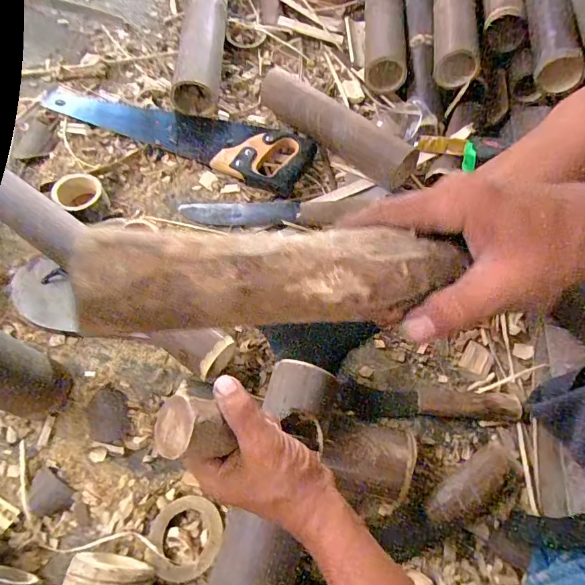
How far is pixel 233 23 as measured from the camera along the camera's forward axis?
0.835 meters

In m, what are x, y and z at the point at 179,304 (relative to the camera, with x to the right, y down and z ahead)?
(-0.050, 0.005, 0.188)

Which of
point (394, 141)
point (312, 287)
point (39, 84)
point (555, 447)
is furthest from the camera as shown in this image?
point (39, 84)

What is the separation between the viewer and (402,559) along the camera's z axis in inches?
18.75

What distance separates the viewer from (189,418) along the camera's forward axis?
0.293 m

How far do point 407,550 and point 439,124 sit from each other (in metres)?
0.628

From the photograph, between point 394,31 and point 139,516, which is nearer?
point 139,516

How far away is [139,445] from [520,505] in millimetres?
457

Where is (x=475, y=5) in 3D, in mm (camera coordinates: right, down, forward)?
(308, -483, 718)

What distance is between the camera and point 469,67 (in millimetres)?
691

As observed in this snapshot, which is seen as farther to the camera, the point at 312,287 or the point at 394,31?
the point at 394,31

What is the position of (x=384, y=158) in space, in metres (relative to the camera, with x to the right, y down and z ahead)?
(0.137, -0.199, 0.636)

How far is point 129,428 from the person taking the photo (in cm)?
50.7

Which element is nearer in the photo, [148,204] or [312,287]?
[312,287]

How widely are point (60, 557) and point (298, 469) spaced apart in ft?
1.063

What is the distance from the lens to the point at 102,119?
0.705 metres

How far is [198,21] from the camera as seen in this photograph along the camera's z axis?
71.5 centimetres

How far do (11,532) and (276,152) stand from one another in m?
0.596

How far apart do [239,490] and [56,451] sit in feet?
0.982

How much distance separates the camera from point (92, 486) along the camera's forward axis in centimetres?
48.3

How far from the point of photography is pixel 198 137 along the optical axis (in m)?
0.701

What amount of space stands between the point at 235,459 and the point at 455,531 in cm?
32.2

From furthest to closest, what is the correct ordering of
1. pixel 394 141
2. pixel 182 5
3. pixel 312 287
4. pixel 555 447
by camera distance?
pixel 182 5 → pixel 394 141 → pixel 555 447 → pixel 312 287
